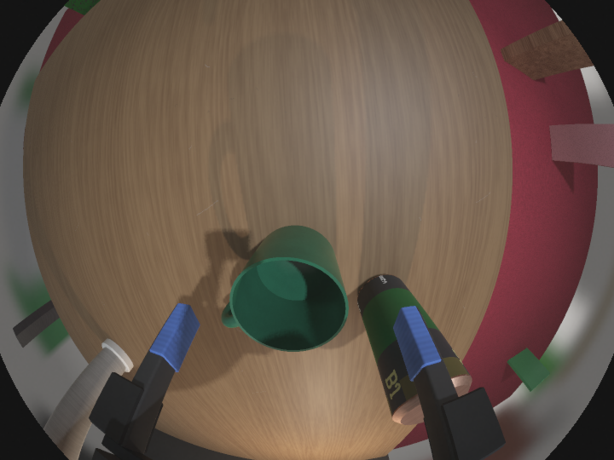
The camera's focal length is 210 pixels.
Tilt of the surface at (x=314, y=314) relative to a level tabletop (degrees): 90 deg
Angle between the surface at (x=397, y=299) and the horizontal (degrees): 90 deg
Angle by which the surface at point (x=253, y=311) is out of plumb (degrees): 0 deg
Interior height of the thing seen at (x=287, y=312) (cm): 6.6cm
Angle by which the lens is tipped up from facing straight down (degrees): 15 deg
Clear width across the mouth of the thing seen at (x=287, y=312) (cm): 7.2cm
